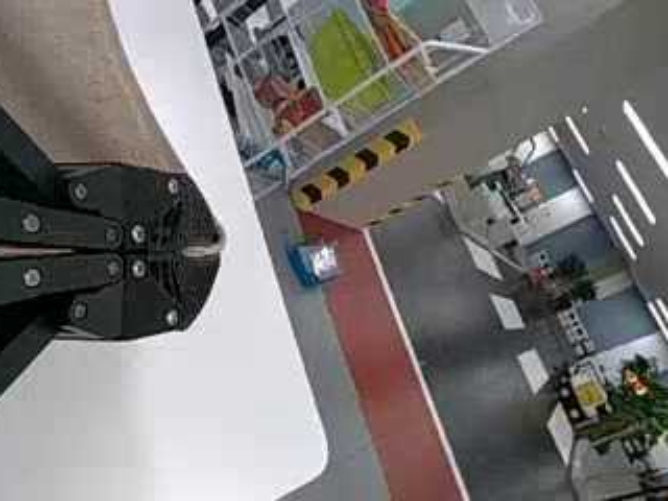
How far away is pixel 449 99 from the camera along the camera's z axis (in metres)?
2.171

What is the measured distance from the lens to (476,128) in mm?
2407

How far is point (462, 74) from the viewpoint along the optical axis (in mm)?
2138

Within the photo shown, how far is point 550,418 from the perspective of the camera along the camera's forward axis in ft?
19.703

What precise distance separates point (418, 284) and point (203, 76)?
10.997 feet

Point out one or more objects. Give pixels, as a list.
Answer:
- towel (78, 72)

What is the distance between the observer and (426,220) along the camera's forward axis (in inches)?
205.61

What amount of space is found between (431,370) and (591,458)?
5.580 meters

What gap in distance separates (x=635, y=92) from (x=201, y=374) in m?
6.300

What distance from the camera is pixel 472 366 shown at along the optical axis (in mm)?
4086

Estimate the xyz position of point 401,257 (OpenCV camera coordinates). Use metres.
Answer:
(0.578, 0.062, 3.810)

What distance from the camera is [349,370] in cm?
228.3

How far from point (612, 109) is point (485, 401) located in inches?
201.05

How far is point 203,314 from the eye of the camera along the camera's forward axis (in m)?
0.481

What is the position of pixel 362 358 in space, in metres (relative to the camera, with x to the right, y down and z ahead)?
(0.156, 0.582, 2.455)

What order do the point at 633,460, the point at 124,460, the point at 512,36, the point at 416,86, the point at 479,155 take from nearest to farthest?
the point at 124,460
the point at 512,36
the point at 416,86
the point at 479,155
the point at 633,460

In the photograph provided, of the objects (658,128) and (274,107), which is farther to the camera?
(658,128)

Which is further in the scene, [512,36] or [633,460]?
[633,460]
